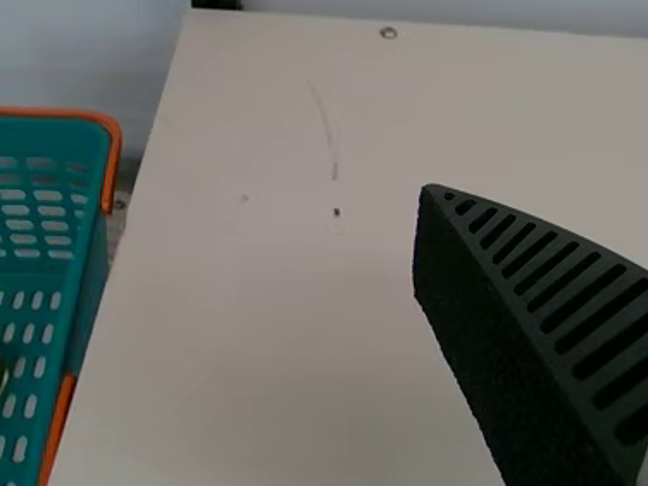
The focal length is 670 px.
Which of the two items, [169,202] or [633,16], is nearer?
[169,202]

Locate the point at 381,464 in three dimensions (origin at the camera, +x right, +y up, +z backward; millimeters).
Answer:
(28, -111, -352)

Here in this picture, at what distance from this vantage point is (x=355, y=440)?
0.36 metres

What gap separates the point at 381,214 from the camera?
45.4 cm

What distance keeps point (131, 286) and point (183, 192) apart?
0.08 meters

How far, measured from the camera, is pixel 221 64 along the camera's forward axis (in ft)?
1.78

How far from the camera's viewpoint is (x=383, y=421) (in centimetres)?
36.6

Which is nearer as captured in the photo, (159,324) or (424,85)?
(159,324)

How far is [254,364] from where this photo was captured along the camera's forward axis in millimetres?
382

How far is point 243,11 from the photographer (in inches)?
22.96

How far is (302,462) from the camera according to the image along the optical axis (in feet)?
1.15

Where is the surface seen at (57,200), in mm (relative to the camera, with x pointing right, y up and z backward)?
(-220, 34, -533)

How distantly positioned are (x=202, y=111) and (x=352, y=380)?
0.24m

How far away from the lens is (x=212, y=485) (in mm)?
338

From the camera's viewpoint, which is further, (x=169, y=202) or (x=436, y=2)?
(x=436, y=2)

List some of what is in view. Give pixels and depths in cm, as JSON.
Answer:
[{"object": "teal basket", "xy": [87, 293], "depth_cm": 41.0}]

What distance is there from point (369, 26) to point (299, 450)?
1.262ft

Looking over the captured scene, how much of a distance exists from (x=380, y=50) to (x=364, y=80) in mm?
41
